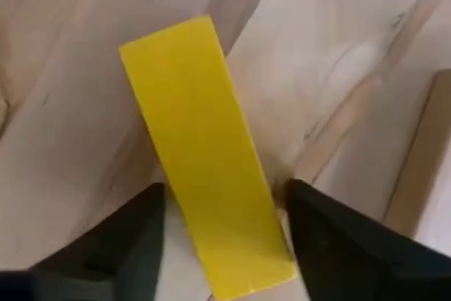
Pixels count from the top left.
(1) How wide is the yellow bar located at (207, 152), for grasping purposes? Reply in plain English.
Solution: The yellow bar located at (207, 152): about 2.4 centimeters.
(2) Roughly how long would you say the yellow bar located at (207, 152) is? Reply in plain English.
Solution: Roughly 7.4 centimeters.
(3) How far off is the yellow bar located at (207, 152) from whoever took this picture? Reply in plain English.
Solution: Estimated at 9.2 centimeters.
